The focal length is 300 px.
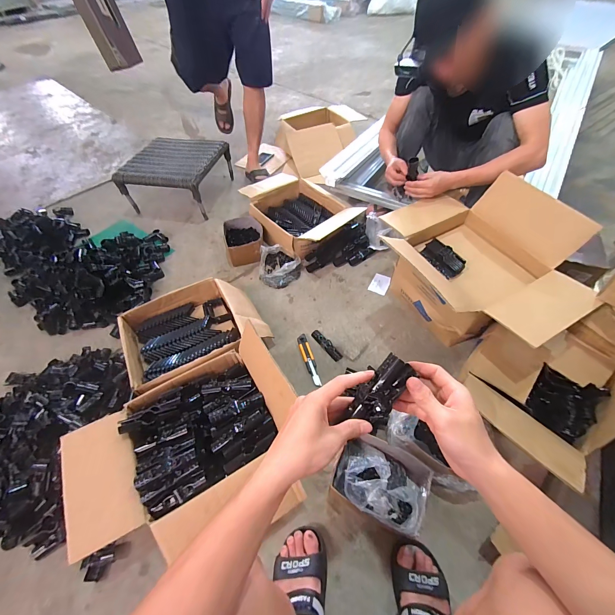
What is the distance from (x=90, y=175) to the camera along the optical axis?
1755 mm

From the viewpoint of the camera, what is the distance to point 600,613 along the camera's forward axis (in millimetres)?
264

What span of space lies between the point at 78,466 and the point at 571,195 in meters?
2.37

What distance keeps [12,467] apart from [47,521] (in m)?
0.16

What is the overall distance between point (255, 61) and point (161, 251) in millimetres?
920

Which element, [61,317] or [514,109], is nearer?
[514,109]

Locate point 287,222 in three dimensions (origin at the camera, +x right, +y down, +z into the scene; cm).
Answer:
(-8.5, -36.2, 126.5)

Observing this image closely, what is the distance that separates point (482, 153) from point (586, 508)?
1043 millimetres

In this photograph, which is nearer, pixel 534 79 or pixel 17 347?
pixel 534 79

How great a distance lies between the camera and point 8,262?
48.32 inches

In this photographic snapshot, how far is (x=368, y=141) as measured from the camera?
1353 millimetres

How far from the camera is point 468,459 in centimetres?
33.0

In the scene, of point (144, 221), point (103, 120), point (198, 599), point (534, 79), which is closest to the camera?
point (198, 599)

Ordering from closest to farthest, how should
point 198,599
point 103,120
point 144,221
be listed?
point 198,599 < point 144,221 < point 103,120

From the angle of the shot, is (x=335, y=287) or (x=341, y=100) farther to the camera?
(x=341, y=100)

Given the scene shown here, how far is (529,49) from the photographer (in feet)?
2.54

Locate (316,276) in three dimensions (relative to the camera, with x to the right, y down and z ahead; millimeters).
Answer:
(36, -125, 1179)

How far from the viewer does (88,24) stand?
1025 millimetres

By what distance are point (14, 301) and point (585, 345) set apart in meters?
1.90

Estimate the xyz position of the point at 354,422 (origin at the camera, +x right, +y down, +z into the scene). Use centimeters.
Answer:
(6.0, 14.6, 37.8)

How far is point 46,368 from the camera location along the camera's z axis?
92.9 centimetres

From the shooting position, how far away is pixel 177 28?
119.8cm

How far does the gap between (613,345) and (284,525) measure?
3.083 feet
